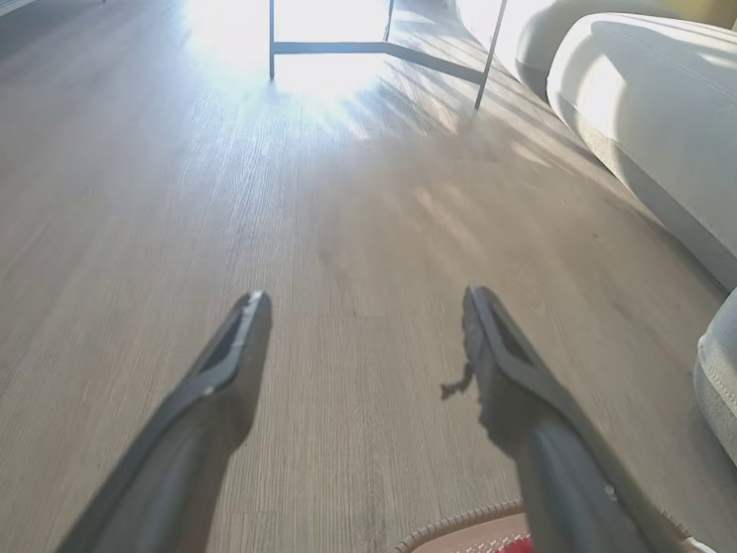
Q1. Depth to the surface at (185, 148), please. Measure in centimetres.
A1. It's 115.2 cm away.

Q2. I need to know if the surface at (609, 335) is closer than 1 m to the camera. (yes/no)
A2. yes

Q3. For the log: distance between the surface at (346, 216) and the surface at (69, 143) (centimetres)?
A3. It comes to 68.5 cm.

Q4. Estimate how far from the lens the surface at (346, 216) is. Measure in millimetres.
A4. 1009 mm or so.

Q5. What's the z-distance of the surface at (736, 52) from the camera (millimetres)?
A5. Maybe 999 mm.

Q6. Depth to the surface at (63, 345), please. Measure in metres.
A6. 0.707 m from the camera.

